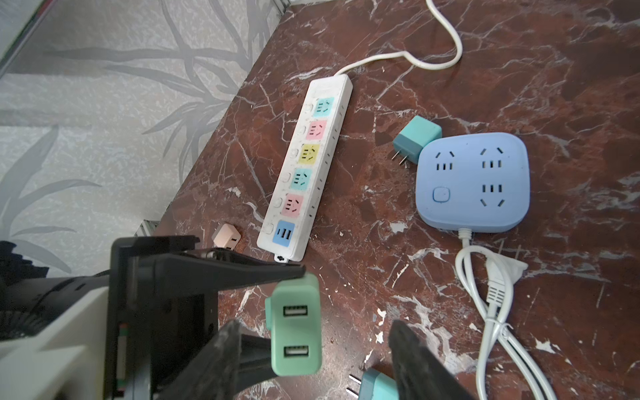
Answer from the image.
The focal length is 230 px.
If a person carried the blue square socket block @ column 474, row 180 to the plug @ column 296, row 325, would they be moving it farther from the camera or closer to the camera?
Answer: Closer
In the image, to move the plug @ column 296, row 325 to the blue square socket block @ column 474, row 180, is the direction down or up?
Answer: Up
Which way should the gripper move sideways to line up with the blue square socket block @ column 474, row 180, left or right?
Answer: Right
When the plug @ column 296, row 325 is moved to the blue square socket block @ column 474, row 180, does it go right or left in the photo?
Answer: Right
